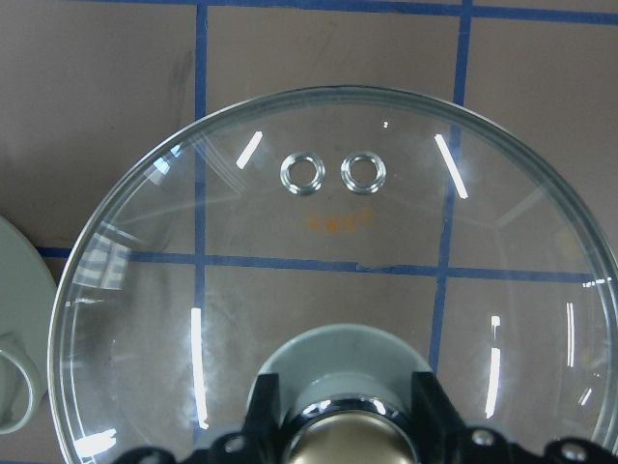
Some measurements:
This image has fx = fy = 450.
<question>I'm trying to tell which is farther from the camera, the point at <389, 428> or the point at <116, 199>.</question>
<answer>point at <116, 199></answer>
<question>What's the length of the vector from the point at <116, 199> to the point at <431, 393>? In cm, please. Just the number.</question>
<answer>13.8</answer>
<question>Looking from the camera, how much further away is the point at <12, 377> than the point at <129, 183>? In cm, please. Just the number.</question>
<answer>21.1</answer>
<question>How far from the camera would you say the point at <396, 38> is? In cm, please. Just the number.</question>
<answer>39.9</answer>
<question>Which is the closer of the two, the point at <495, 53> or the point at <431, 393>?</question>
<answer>point at <431, 393></answer>
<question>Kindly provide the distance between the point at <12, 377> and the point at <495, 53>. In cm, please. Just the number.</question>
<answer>51.8</answer>
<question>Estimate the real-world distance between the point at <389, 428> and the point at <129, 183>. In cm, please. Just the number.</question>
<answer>13.3</answer>
